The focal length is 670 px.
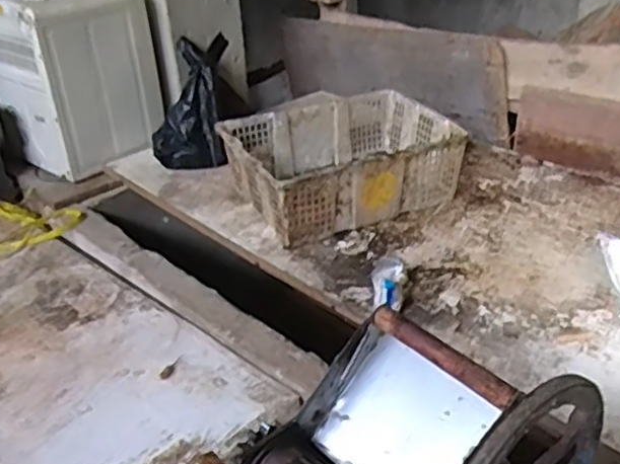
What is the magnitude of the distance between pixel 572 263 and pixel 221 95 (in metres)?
0.920

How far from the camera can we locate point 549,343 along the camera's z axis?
3.509 feet

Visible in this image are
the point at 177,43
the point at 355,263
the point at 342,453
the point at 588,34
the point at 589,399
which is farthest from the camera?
the point at 177,43

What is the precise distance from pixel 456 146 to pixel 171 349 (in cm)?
72.6

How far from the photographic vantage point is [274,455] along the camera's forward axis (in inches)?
24.57

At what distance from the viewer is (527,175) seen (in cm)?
157.9

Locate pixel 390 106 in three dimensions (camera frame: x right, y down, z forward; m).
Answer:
(0.203, -0.316, 1.676)

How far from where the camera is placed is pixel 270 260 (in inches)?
52.48

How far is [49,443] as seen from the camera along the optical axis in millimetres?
1007

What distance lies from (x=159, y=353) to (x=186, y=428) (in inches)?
7.44

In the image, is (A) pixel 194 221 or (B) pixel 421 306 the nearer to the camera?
(B) pixel 421 306

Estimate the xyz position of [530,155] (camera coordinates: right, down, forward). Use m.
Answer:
(0.560, -0.195, 1.664)

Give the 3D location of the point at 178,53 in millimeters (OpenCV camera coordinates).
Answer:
(-340, -465, 1769)

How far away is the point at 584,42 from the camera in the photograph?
152.5 cm

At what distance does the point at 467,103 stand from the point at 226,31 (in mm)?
692

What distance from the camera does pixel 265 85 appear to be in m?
2.252

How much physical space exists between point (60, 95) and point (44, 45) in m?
0.116

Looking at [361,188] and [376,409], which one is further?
[361,188]

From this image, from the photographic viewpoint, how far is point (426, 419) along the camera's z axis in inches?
24.63

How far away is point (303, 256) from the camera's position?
1335mm

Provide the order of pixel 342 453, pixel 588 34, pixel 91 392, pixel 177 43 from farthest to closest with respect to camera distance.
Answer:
pixel 177 43 > pixel 588 34 > pixel 91 392 > pixel 342 453

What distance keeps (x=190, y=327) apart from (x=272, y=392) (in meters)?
0.244

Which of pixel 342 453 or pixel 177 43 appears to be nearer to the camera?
pixel 342 453
